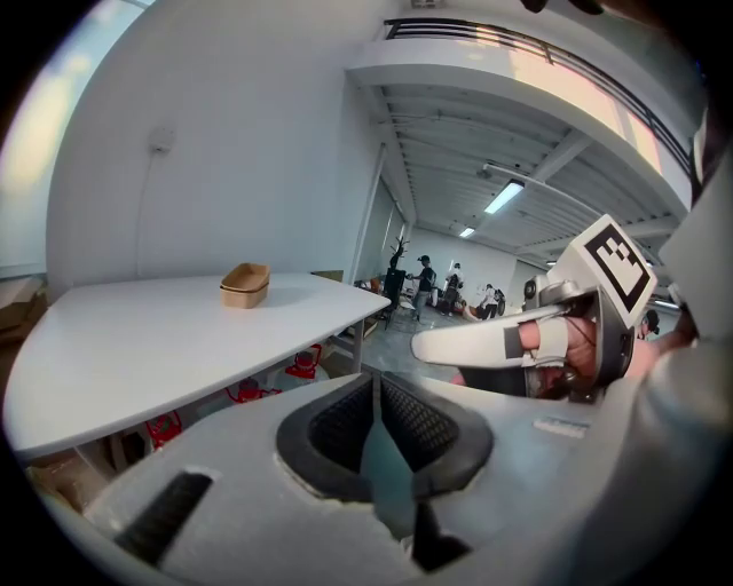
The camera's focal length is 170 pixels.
[request] Which object has the greater depth, point <419, 173> or point <285, 322>?
A: point <419, 173> B: point <285, 322>
[reply] A: point <419, 173>
[request] What's the depth to point <370, 242>?
A: 9.5 ft B: 17.7 ft
[reply] A: 9.5 ft
[request] Let me know the depth of point <467, 243>.
A: 31.1 ft B: 15.2 ft
[reply] B: 15.2 ft
[request] Work out how far point <447, 197> is from the camera's viewpoint.
A: 10.1 ft B: 4.9 ft C: 3.4 ft D: 7.0 ft
[reply] A: 10.1 ft
[request] Work out whether point <307, 245> or point <229, 298> is the more distant one.
A: point <307, 245> B: point <229, 298>
[reply] A: point <307, 245>
